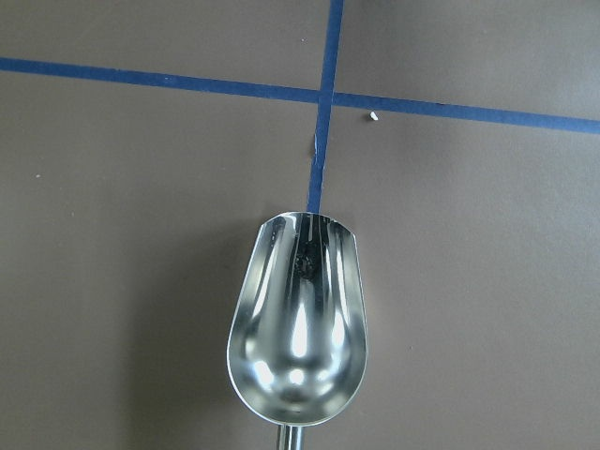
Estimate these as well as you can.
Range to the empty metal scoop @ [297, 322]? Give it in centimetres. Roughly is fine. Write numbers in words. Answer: thirty-one centimetres
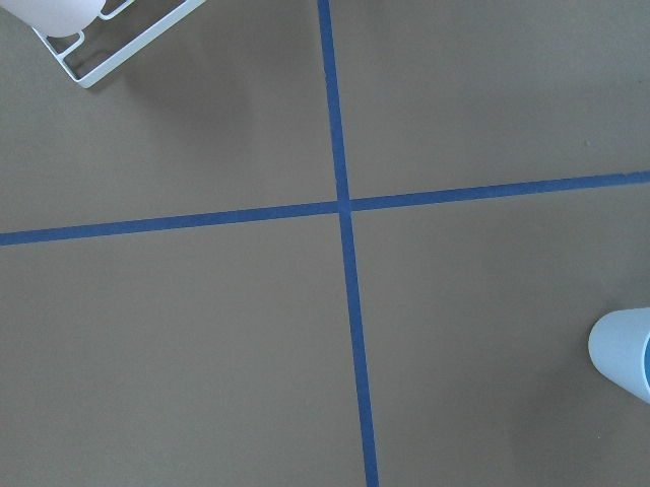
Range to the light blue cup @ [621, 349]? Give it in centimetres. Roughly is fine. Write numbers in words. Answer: thirty-three centimetres
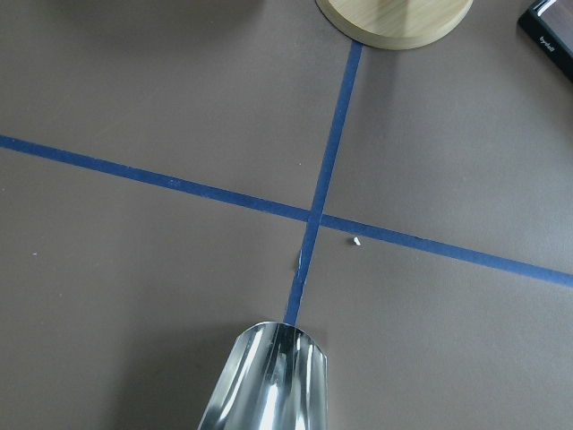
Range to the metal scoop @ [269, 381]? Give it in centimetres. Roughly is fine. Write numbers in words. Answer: thirty-one centimetres
